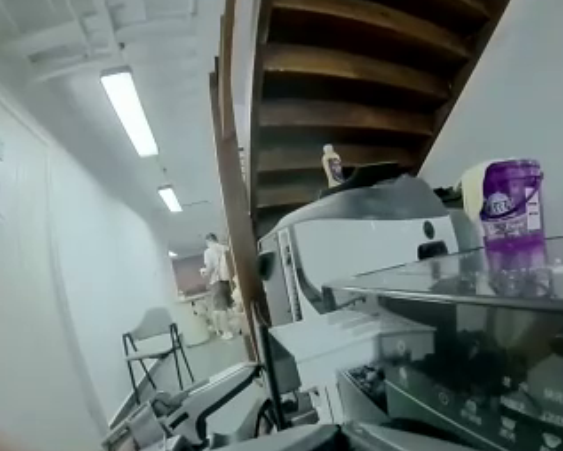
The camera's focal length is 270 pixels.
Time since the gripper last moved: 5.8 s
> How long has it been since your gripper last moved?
5.8 seconds
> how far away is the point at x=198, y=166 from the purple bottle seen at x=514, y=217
392.9cm
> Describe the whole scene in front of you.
A long white room with strip lights on the ceiling stretches away on the left, with a chair by the wall and a person standing towards the far end. On the right, a wooden staircase rises above a white and grey machine with a bottle on top. Closer by are a dark glossy surface with a purple container on it and a jumble of other equipment.
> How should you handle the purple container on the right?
Grip it gently around its sides and keep it upright, in case it's open or has something inside.
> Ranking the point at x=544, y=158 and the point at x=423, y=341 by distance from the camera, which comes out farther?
the point at x=544, y=158
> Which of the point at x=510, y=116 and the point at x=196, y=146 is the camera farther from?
the point at x=196, y=146
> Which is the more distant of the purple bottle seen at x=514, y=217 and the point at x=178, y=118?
the point at x=178, y=118
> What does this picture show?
It shows a cluttered indoor space with equipment under a wooden staircase and a person standing in the background.
